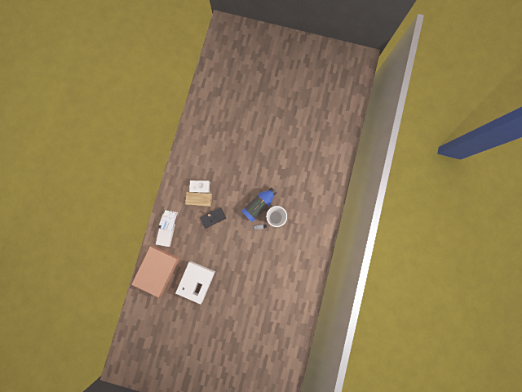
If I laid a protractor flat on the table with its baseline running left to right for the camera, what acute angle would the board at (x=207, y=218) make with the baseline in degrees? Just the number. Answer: 26
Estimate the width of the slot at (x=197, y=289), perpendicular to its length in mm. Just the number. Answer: 20
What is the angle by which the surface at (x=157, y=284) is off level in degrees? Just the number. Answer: 0
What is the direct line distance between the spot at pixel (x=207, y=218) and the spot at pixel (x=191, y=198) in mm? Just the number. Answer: 94
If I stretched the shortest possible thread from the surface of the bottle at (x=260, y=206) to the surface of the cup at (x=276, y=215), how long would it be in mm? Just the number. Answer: 19
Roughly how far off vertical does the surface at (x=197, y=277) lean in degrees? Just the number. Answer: 90
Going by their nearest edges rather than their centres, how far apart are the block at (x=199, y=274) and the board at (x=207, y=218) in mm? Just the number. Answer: 129
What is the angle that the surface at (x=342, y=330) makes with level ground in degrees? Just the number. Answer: 90
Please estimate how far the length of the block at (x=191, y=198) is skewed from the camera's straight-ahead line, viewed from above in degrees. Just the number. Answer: 83
